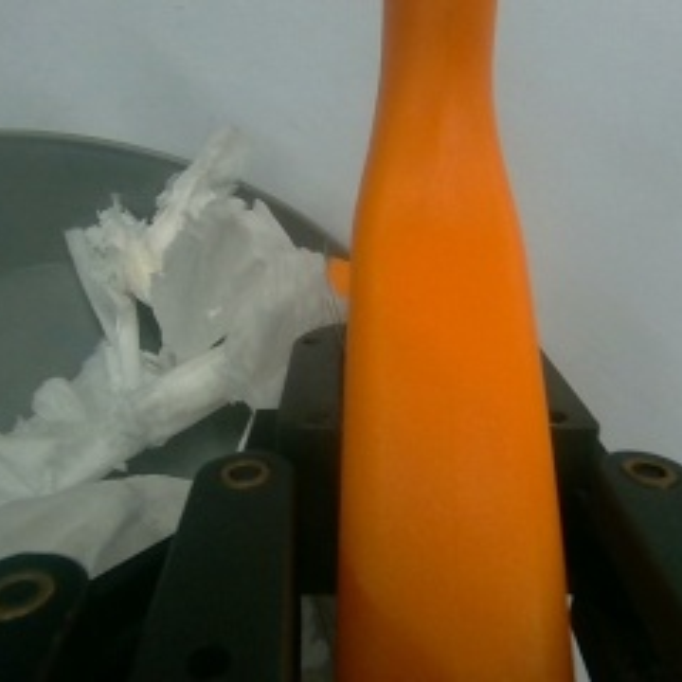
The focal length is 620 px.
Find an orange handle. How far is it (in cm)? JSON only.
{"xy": [450, 532], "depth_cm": 6.7}
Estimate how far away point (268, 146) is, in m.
0.182
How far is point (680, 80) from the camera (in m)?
0.187
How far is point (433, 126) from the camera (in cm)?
8.7
